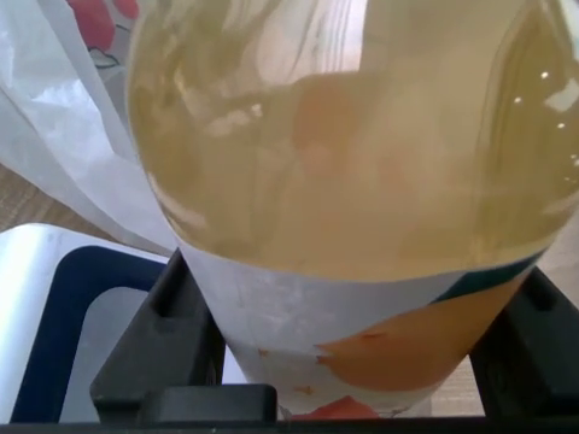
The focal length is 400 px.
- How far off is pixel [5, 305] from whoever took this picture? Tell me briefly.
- Close to 0.115 m.
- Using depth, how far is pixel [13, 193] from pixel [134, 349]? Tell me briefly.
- Somewhere around 0.139 m.
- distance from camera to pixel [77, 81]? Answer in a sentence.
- It's about 0.126 m away.
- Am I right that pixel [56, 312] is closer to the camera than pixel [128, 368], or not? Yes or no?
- no
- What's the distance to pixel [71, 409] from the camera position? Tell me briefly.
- Somewhere near 0.114 m.
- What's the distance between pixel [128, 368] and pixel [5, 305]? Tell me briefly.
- Straight line: 0.070 m.
